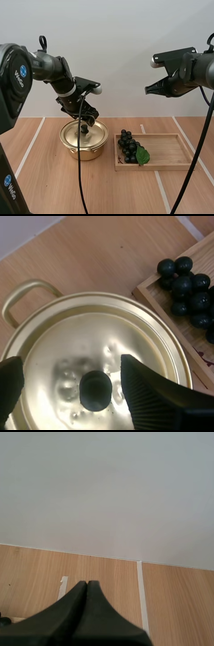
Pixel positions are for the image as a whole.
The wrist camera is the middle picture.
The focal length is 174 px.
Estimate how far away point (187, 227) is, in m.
0.25
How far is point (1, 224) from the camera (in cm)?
24.3
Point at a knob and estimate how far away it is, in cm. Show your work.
Position in the image: (95, 390)
Edges: (95, 370), (95, 411)
Size in pixels = 411 − 370 = 41 px
Physical size ≈ 2.8 cm
Depth = focal length × physical size ÷ size in pixels = 174 × 2.8 ÷ 41 = 11.9 cm
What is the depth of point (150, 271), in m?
0.24
